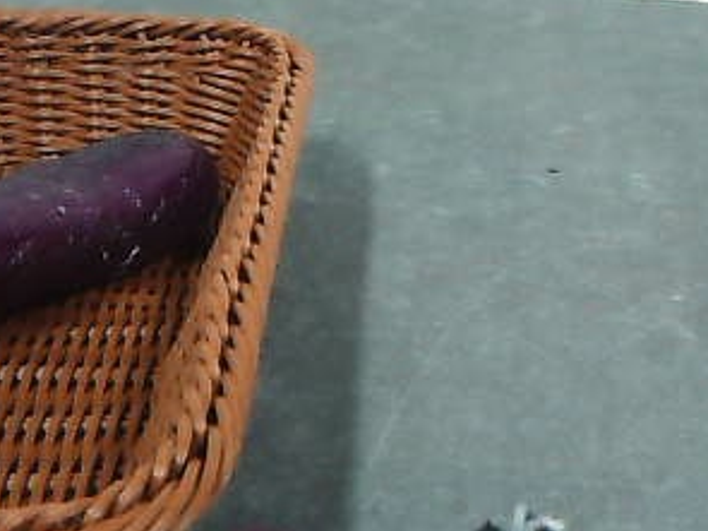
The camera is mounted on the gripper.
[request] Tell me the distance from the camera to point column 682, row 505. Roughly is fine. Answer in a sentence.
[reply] The estimated depth of point column 682, row 505 from the camera is 30cm.
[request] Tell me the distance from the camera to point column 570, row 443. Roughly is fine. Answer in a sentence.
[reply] The estimated depth of point column 570, row 443 from the camera is 33cm.
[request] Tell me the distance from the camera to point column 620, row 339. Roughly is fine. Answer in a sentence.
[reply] The estimated depth of point column 620, row 339 from the camera is 38cm.
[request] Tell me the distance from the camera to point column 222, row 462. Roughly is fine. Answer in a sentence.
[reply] The estimated depth of point column 222, row 462 from the camera is 23cm.
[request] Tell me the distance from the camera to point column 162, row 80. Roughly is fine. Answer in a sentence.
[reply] The estimated depth of point column 162, row 80 from the camera is 44cm.
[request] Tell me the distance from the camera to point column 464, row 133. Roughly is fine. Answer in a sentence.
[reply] The estimated depth of point column 464, row 133 from the camera is 53cm.
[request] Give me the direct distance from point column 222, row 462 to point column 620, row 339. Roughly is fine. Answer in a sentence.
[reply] In the real scene, point column 222, row 462 and point column 620, row 339 are separated by 19cm, point to point.
